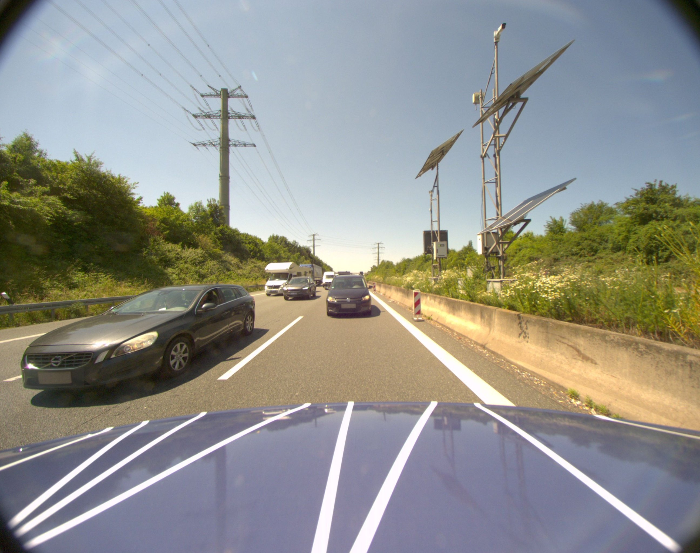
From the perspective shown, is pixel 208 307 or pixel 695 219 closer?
pixel 208 307

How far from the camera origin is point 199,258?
29.9 metres

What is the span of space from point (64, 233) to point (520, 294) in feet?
86.4

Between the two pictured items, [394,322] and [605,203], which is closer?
[394,322]

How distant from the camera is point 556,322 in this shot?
11.7 feet

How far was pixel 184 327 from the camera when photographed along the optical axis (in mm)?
4275

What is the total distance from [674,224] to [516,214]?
28863 millimetres

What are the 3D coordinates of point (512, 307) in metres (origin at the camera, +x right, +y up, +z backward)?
(2.93, -0.52, -4.46)

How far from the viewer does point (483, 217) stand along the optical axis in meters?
6.52

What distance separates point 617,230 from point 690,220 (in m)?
4.94

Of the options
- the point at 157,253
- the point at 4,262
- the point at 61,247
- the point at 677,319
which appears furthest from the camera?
the point at 157,253

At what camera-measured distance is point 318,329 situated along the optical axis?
7949mm

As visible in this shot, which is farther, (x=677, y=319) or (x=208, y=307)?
(x=208, y=307)

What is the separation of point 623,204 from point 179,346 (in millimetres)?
38269

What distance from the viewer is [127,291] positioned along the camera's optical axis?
55.4 feet

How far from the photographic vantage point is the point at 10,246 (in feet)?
44.6

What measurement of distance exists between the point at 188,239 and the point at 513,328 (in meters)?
37.9

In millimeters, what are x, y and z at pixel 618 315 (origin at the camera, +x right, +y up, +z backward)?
(3455, -465, -3176)

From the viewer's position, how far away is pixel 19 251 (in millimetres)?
13792

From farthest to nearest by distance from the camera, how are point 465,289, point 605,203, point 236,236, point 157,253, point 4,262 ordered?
point 236,236 → point 605,203 → point 157,253 → point 4,262 → point 465,289

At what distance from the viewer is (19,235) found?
540 inches

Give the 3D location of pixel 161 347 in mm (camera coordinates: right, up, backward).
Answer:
(-2786, -998, -3607)

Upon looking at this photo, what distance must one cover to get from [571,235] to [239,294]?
42.8m
